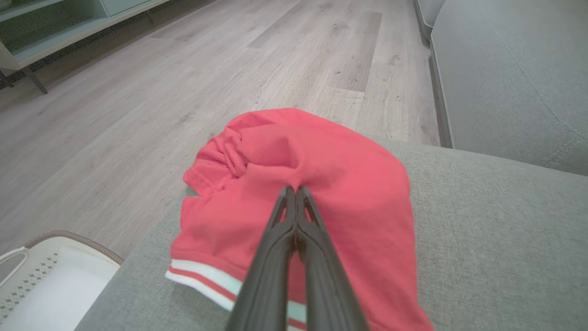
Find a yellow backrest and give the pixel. Not in view
Distance of the grey sofa seat near (506, 239) from the lens, in centimeters? 16.6
Point to a wooden floor, then give the depth in centimeters. (184, 69), 115.8 centimeters
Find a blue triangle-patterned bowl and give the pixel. Not found
